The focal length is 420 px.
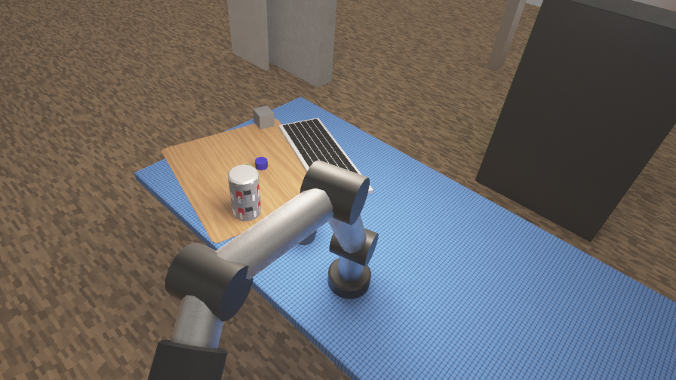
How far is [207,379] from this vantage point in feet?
1.397

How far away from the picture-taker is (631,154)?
1.671 m

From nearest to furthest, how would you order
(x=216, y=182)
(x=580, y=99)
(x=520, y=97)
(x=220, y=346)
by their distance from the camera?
(x=216, y=182)
(x=220, y=346)
(x=580, y=99)
(x=520, y=97)

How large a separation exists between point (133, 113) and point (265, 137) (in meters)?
1.654

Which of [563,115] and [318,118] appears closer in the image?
[318,118]

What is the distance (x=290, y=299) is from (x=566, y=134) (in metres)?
1.528

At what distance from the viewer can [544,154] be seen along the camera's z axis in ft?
6.282

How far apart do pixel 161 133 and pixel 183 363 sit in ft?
7.152

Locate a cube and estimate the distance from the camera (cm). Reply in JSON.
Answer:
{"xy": [263, 117], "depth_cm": 123.2}

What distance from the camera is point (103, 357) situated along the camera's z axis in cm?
140.5

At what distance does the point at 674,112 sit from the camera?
1.511 meters

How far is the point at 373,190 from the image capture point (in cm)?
106.9

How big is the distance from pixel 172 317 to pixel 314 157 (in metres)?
0.867

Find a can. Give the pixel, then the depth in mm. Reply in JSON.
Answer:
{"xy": [244, 192], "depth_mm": 908}

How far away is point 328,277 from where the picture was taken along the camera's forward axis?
84.2 centimetres

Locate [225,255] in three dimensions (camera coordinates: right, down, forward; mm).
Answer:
(-127, 74, 474)

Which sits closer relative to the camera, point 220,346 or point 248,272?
point 248,272

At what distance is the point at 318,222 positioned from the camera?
0.522 meters

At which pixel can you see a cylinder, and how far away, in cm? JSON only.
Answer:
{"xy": [261, 163], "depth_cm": 110.4}

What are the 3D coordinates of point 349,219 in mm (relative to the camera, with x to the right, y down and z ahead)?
(15, 38, 528)
